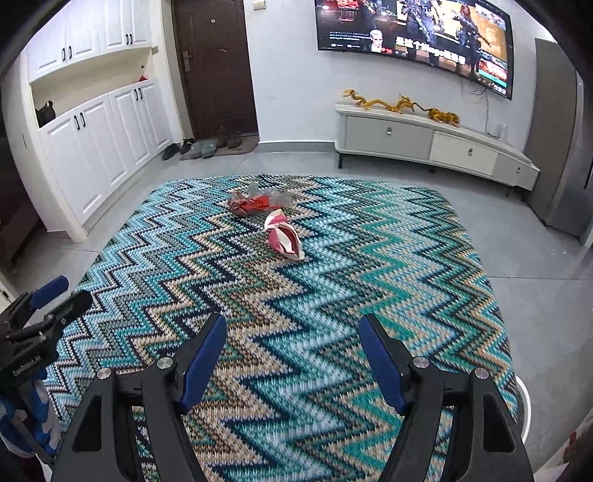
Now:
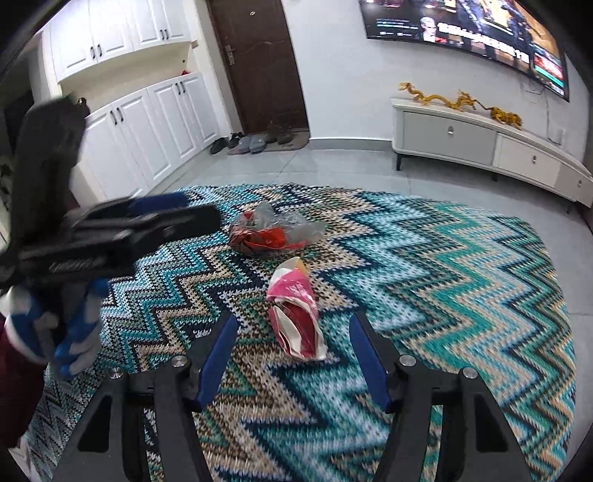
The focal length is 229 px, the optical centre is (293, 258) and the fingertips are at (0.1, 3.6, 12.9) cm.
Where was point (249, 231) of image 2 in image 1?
[245, 199]
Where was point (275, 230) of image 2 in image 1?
[262, 197]
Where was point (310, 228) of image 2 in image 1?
[284, 196]
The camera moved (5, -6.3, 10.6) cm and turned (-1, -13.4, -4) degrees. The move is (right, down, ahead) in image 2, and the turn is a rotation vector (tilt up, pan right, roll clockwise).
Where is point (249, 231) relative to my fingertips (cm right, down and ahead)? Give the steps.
In image 1: (245, 199)
Lens distortion: small
Corrected for the turn = (245, 199) rotated by (1, 13.4, 4) degrees = (303, 195)
Parallax in x = 303 - 249 = 54 px
Pixels from centre = 303 - 293 = 10 px
Depth = (focal length · move right - pixels from centre · move ahead) / parallax = (229 · 5 - 10 · 10.6) / 54 = (1145 - 106) / 54 = 1039 / 54 = 19.2 cm
Right of the camera = (x - centre x) · depth / focal length = (249 - 293) · 19.2 / 229 = -3.7 cm
Down from the camera = (y - centre y) · depth / focal length = (231 - 258) · 19.2 / 229 = -2.3 cm
From the fingertips = (right, down, depth) - fingertips = (-3.7, -2.3, 19.2) - (0.1, 3.6, 12.9) = (-3.8, -5.9, 6.3) cm
Between the fingers? no
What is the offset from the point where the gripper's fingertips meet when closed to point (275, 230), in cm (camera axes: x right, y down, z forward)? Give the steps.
In image 1: (262, 197)
Lens distortion: small
Corrected for the turn = (262, 197) rotated by (1, 13.4, 4) degrees = (320, 193)
Parallax in x = 320 - 275 = 45 px
Pixels from centre = 320 - 293 = 27 px
Depth = (focal length · move right - pixels from centre · move ahead) / parallax = (229 · 5 - 27 · 10.6) / 45 = (1145 - 286.2) / 45 = 858.8 / 45 = 19.1 cm
Right of the camera = (x - centre x) · depth / focal length = (275 - 293) · 19.1 / 229 = -1.5 cm
Down from the camera = (y - centre y) · depth / focal length = (230 - 258) · 19.1 / 229 = -2.3 cm
From the fingertips = (right, down, depth) - fingertips = (-1.5, -2.3, 19.1) - (0.1, 3.6, 12.9) = (-1.6, -5.9, 6.2) cm
Between the fingers? no
